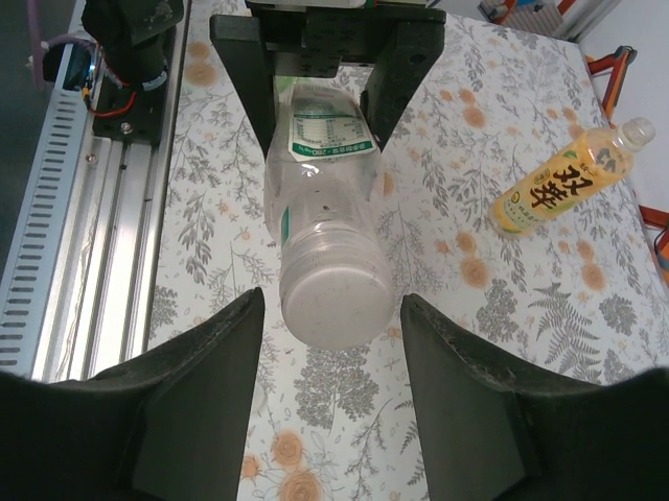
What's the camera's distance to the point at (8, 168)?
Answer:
From where the picture was taken, the point at (8, 168) is about 42.1 cm away.
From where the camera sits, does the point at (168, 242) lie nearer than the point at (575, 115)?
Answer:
yes
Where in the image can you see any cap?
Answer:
(335, 305)
